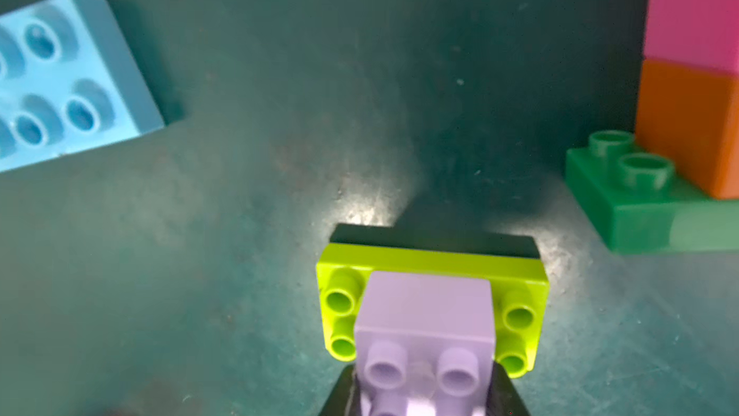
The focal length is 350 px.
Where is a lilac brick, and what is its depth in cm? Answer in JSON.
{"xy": [425, 337], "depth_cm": 7.9}
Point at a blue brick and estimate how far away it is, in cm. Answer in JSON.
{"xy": [28, 89], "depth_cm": 8.6}
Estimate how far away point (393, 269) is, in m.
0.095
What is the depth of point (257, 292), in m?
0.118
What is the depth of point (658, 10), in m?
0.072
